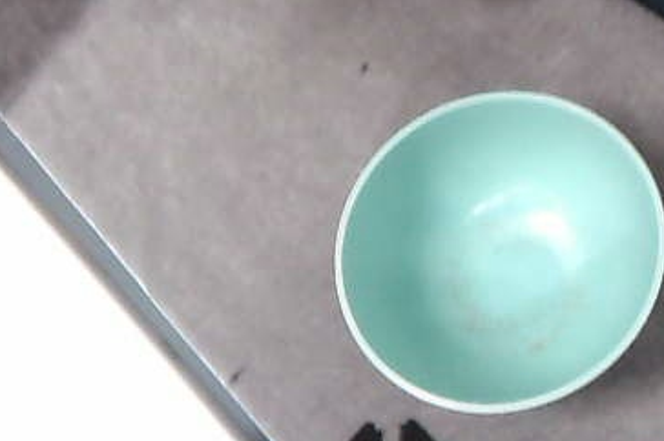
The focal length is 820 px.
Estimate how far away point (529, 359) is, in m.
0.33
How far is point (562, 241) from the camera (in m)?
0.34
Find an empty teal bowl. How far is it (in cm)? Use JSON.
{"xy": [500, 250], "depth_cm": 35.2}
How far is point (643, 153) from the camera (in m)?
0.35
